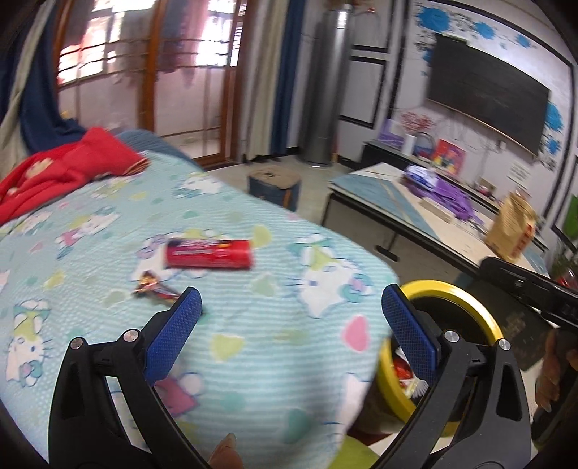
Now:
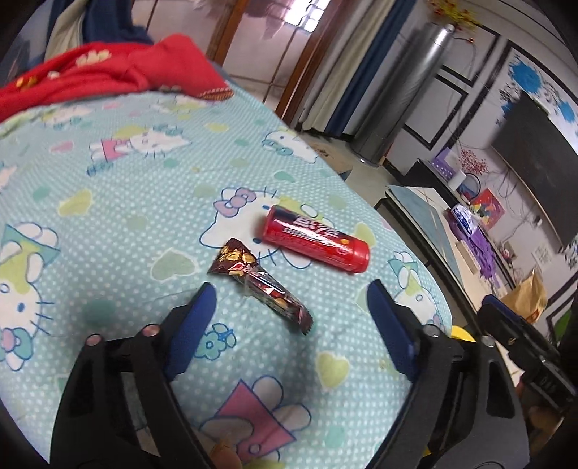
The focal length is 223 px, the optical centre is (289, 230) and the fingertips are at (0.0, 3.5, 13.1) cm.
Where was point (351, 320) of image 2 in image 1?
[245, 305]
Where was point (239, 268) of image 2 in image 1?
[147, 288]
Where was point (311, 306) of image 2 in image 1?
[206, 302]
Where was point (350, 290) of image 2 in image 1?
[245, 282]
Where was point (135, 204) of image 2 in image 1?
[89, 269]
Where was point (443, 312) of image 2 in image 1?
[374, 273]
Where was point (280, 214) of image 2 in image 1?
[172, 243]
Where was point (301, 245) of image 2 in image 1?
[193, 260]
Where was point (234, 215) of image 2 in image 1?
[151, 256]
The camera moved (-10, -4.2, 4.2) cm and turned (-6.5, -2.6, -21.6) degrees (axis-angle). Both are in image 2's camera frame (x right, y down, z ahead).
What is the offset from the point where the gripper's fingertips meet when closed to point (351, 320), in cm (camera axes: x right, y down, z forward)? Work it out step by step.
Match in image 1: (245, 305)
Lens distortion: too large to triangulate
Depth by eye ≈ 16.2 cm
Right of the camera ≈ 4.9 cm
Down from the camera ≈ 7.2 cm
Offset = (right, down, depth) - fingertips = (4.9, 7.2, 16.2) - (0.0, 3.5, 13.1) = (4.9, 3.7, 3.1) cm
Between the fingers? no
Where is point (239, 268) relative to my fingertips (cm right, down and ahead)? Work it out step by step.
Match in image 1: (147, 288)
Lens distortion: too large to triangulate
Depth by eye ≈ 14.1 cm
Right of the camera = (x - centre x) × depth / focal length = (239 - 289) × 14.1 / 223 = -3.2 cm
Down from the camera = (y - centre y) × depth / focal length = (268 - 230) × 14.1 / 223 = 2.4 cm
Offset = (right, down, depth) - fingertips = (-3.2, 2.4, 14.1) - (0.0, 3.5, 13.1) = (-3.2, -1.1, 1.0) cm
Between the fingers? maybe
